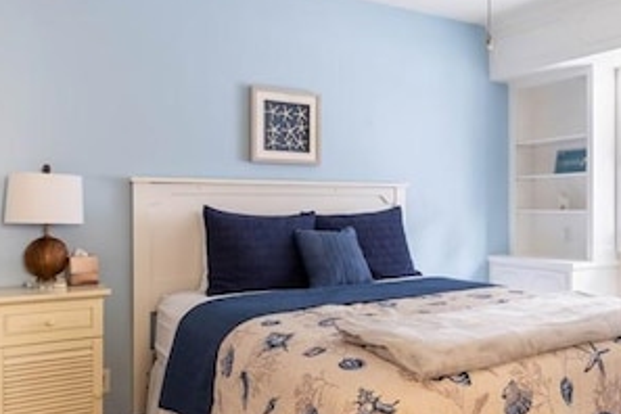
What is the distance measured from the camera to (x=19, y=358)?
282cm

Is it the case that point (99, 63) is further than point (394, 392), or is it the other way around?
point (99, 63)

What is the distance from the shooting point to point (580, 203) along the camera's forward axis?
4348 mm

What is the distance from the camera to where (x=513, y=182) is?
465 cm

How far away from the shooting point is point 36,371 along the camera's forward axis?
9.33 ft

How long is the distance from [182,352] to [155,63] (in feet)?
5.16

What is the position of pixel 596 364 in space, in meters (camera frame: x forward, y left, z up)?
(1.89, -0.93, -0.51)

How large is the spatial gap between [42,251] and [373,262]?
1.58 metres

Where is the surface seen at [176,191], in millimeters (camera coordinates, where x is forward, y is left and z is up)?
(3464, 670, 81)

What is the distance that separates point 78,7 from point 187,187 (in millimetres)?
995

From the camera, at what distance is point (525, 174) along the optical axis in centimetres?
470

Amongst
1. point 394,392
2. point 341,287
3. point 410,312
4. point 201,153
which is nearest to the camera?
point 394,392

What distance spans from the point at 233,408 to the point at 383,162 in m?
2.31

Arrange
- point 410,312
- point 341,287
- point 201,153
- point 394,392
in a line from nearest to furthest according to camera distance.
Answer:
1. point 394,392
2. point 410,312
3. point 341,287
4. point 201,153

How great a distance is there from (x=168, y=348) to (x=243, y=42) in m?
1.73

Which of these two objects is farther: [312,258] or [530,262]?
[530,262]

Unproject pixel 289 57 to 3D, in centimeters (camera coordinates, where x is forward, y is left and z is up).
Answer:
(380, 10, 88)

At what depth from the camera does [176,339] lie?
2772mm

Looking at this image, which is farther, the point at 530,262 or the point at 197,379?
the point at 530,262

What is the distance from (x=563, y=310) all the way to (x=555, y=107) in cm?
285

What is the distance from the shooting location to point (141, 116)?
342cm

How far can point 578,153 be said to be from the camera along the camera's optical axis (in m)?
4.24

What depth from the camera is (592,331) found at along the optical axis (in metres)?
1.95
